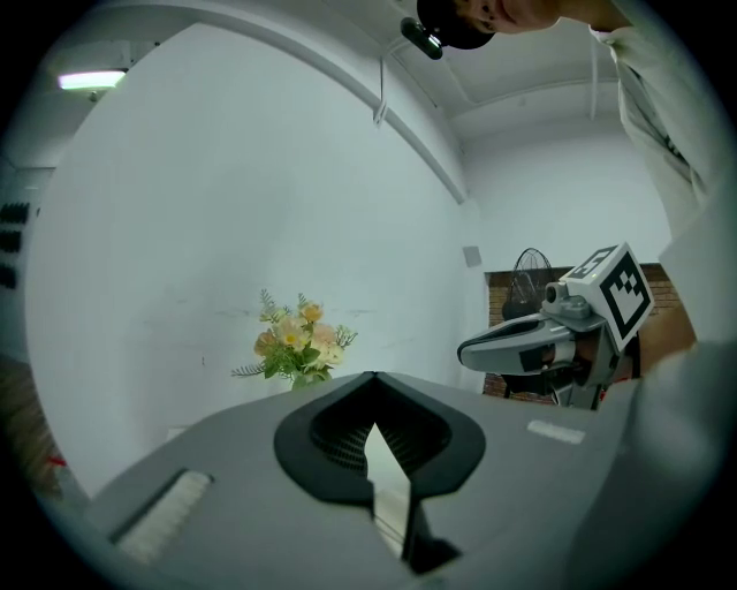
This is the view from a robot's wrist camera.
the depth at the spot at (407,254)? about 82.9 centimeters
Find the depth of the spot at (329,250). about 52.5 centimeters
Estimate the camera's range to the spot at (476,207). about 155.5 centimeters
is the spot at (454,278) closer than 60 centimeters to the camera no
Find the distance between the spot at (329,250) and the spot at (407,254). about 43.5 centimeters
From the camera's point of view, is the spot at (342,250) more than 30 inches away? no
